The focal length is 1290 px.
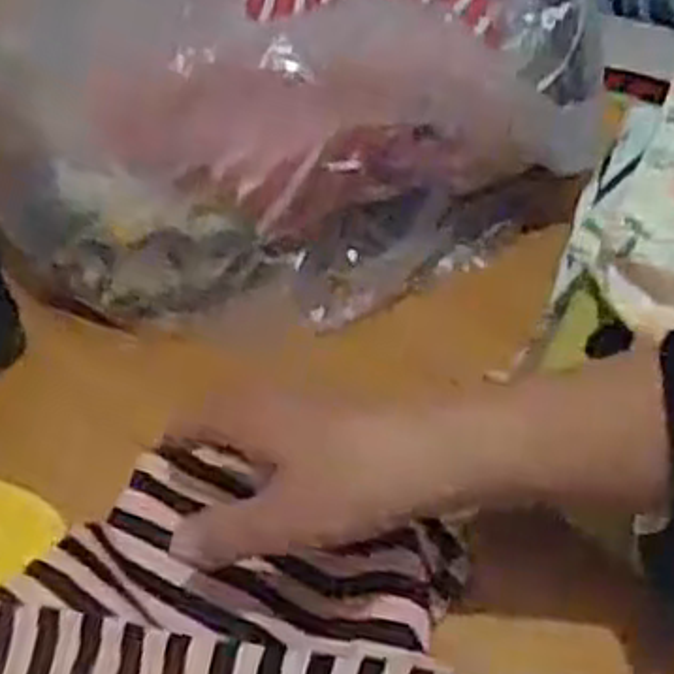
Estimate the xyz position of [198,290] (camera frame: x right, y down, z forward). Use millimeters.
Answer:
(-72, -24, 671)

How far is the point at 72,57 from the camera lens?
0.625m

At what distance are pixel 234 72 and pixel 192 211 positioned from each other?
0.281 feet

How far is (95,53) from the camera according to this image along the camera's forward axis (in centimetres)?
62.3

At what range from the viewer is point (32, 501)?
0.583 metres

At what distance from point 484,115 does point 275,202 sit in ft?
0.363

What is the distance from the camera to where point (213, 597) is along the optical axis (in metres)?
0.534

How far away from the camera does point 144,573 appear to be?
0.550m

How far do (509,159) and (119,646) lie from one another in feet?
0.981

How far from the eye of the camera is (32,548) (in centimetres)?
55.3

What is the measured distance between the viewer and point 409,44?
59.0 cm

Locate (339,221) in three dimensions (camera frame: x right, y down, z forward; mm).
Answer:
(1, -58, 646)

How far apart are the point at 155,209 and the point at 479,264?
16.9 centimetres

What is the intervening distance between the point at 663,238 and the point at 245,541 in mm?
200

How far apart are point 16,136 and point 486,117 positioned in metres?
0.238

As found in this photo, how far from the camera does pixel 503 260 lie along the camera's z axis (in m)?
0.668

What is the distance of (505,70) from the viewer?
61.7cm

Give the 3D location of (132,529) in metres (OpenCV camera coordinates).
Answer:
(-0.090, 0.084, 0.571)
